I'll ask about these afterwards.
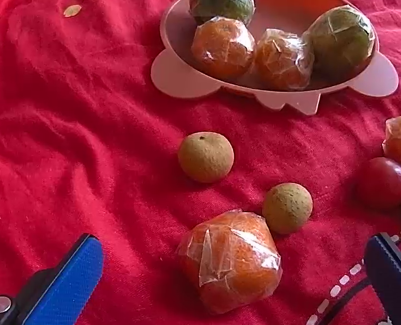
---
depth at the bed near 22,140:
176 millimeters.
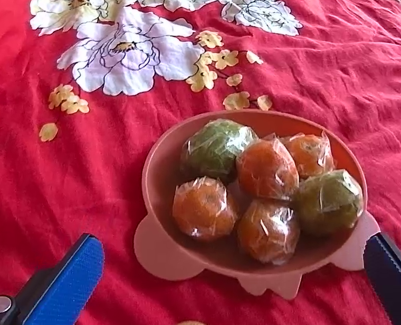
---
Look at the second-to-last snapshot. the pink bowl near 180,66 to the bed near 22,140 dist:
108 millimeters.
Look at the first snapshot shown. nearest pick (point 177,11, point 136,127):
Point 136,127.
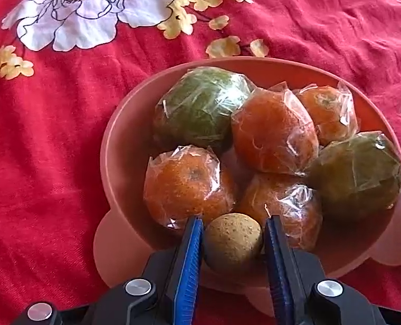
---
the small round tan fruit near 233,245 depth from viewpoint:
112 millimeters.
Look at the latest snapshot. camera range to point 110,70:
192 millimeters.
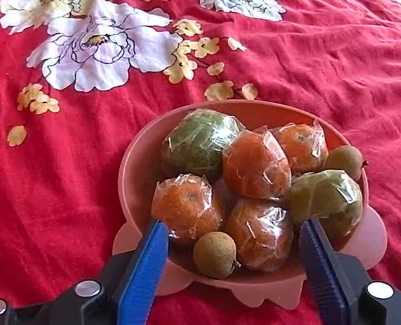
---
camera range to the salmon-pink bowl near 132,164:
200 millimeters.
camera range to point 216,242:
161 millimeters.
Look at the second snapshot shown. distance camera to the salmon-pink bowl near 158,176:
222 millimeters.
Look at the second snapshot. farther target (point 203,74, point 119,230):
Point 203,74.
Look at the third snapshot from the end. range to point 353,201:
184 millimeters.
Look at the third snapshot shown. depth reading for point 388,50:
214 millimeters.
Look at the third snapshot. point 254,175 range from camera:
142 millimeters.
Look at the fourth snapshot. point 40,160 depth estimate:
199 millimeters.
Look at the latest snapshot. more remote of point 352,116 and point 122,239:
Point 352,116.
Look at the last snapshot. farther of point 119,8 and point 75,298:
Point 119,8.
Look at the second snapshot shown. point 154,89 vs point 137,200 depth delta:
70 millimeters.
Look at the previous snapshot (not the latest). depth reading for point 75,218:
138 millimeters.
